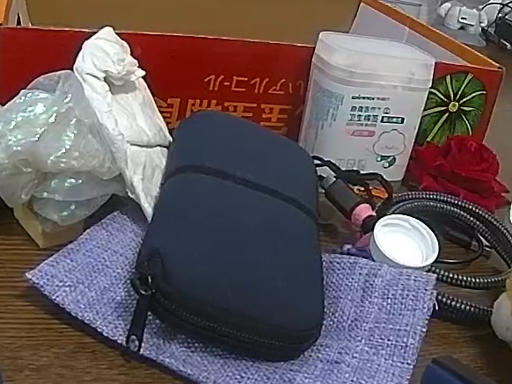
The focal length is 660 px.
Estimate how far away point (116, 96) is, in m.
0.295
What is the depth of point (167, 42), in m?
0.348
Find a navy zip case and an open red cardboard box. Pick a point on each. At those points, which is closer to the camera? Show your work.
Navy zip case: at (235, 252), depth ≈ 23.6 cm
Open red cardboard box: at (209, 71), depth ≈ 36.2 cm
Compare the depths: 23.6 < 36.2
Closer: navy zip case
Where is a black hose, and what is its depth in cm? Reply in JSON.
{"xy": [470, 221], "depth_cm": 32.8}
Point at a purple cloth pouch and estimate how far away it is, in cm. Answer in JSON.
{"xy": [358, 362], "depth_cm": 23.0}
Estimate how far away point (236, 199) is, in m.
0.260
